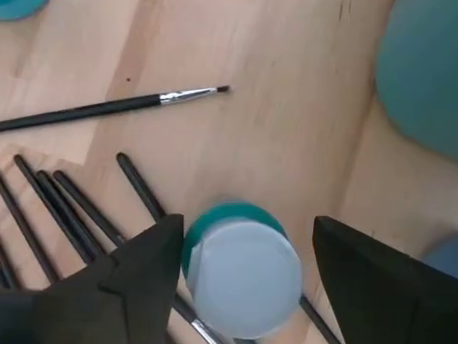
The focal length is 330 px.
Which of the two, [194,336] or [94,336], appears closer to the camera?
[94,336]

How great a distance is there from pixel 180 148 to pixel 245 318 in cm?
11.5

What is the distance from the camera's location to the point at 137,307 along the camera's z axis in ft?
0.209

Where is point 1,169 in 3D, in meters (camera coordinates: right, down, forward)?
(-0.119, -0.002, 0.168)

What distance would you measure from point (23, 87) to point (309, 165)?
0.158m

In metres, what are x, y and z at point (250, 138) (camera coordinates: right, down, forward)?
(0.011, -0.018, 0.176)

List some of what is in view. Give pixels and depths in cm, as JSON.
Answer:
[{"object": "small teal paint bottle", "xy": [241, 269], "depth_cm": 7.3}]

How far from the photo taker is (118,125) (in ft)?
0.564

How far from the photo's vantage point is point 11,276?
16.4cm

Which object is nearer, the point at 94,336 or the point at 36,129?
the point at 94,336

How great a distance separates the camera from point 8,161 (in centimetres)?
16.8

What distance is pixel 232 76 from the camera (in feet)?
0.580

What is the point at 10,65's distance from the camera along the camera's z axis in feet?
0.558

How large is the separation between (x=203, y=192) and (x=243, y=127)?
4.0 centimetres

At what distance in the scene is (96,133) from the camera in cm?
17.1

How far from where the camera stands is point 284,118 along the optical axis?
178 mm

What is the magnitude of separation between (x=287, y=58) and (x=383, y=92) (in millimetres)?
54
